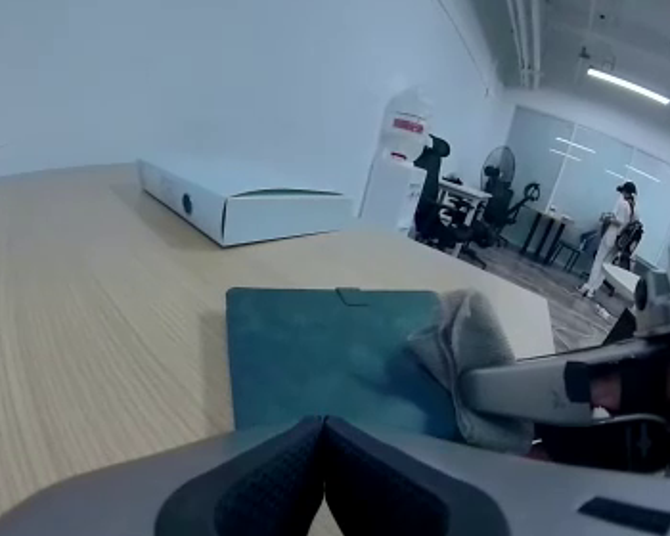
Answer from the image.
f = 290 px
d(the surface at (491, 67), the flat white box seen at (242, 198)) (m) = 4.086
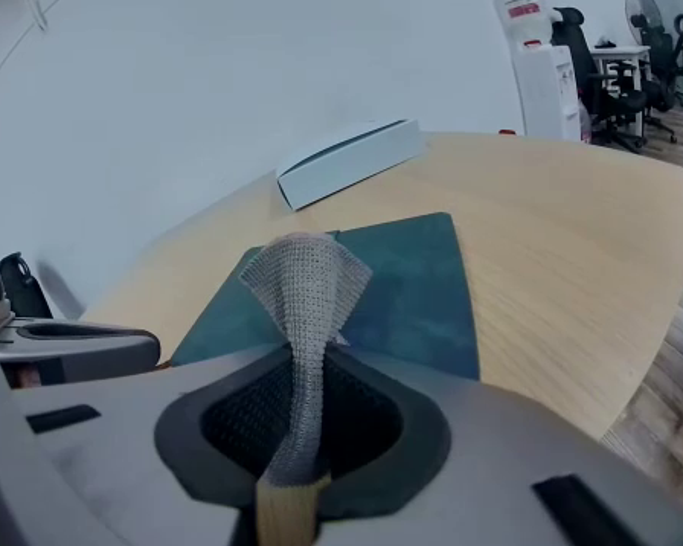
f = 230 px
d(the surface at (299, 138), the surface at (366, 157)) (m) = 0.690
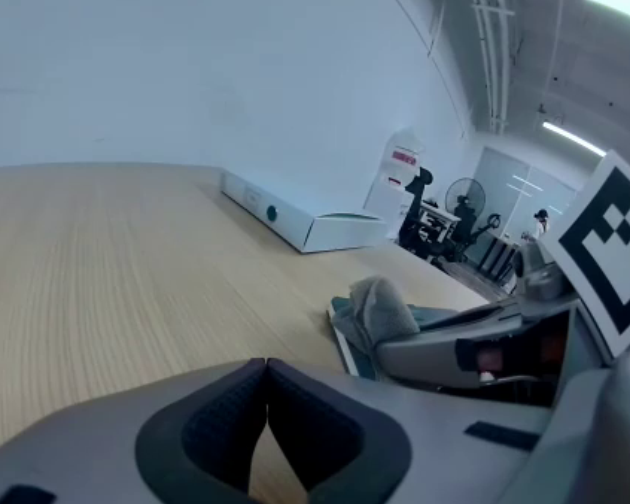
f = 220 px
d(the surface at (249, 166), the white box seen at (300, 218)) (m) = 0.734
